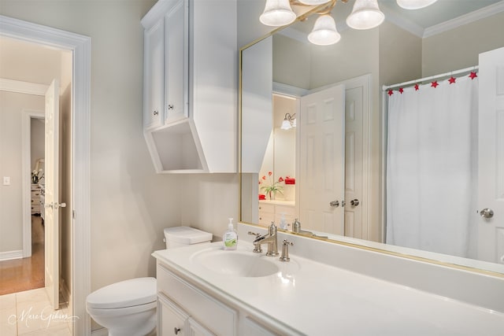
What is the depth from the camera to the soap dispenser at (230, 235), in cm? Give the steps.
Edge pixels: (230, 218), (230, 249)
True span across the line of sight ≈ 17.2 cm
Span in pixels = 249 - 218 = 31 px
Focal length ≈ 310 px
Depth = focal length · true span / span in pixels = 310 · 17.2 / 31 = 172.0 cm
